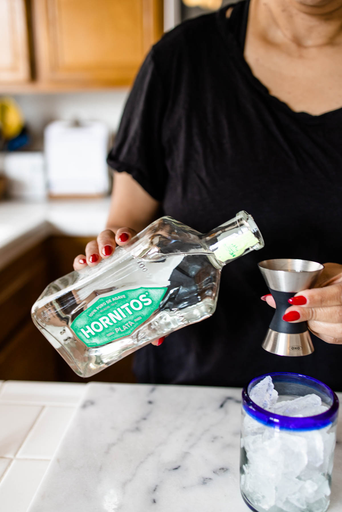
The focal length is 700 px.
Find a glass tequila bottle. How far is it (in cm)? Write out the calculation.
Position in the image: (140, 291)
Edge pixels: (50, 340), (257, 227)
Size in the image = √((257 − 50)² + (340 − 227)²) = 236 px
Real size ≈ 22.1 cm
Distance = focal length × real size / size in the image = 700 × 22.1 / 236 = 65.6 cm
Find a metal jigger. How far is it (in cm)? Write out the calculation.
Position in the image: (281, 292)
Edge pixels: (286, 355), (288, 259)
Size in the image = √((288 − 286)² + (355 − 259)²) = 96 px
Real size ≈ 8.3 cm
Distance = focal length × real size / size in the image = 700 × 8.3 / 96 = 60.5 cm
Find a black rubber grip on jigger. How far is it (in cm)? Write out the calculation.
Position in the image: (281, 313)
Edge pixels: (275, 289), (291, 334)
Size in the image = √((291 − 275)² + (334 − 289)²) = 48 px
Real size ≈ 4.1 cm
Distance = focal length × real size / size in the image = 700 × 4.1 / 48 = 59.8 cm
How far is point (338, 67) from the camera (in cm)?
83.2
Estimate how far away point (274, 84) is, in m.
0.830
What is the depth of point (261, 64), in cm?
83.7
